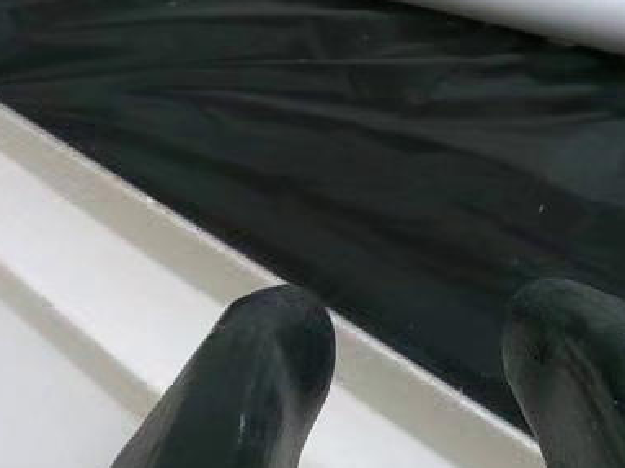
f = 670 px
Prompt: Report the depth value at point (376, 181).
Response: 33.7 centimetres

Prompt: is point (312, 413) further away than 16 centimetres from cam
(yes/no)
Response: No

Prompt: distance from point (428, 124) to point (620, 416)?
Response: 32.2 centimetres

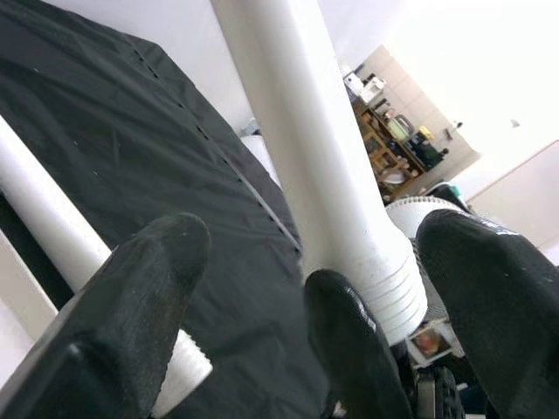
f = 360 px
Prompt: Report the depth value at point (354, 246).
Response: 11.0 centimetres

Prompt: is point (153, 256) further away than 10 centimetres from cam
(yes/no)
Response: No

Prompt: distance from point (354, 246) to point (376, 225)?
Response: 1.0 centimetres

